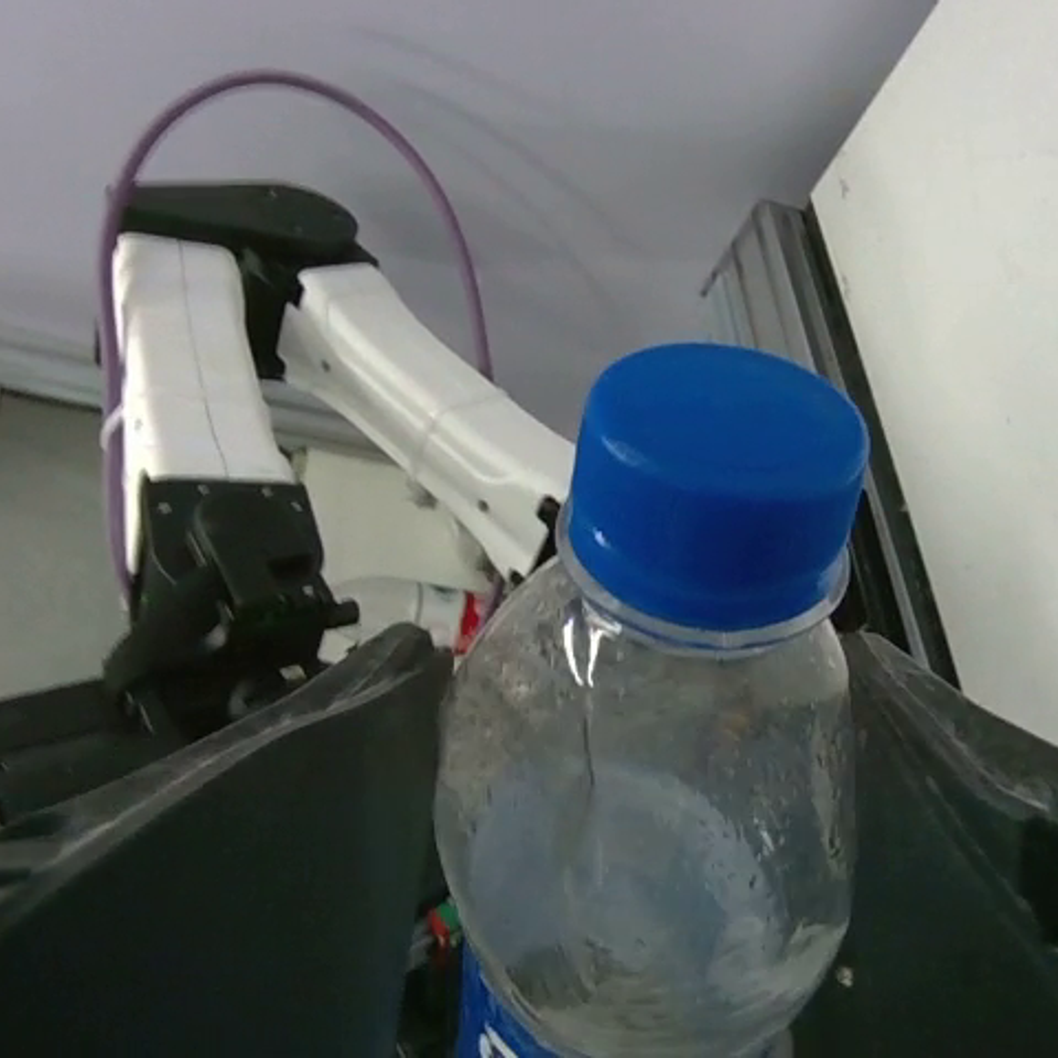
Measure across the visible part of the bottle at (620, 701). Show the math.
Real span: about 5.1 cm
Edges: (449, 696), (848, 708)
Span in pixels = sqrt((848 - 449)^2 + (708 - 696)^2) = 399 px
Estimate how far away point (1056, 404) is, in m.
0.382
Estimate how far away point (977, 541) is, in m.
0.408
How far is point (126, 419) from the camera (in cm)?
38.7
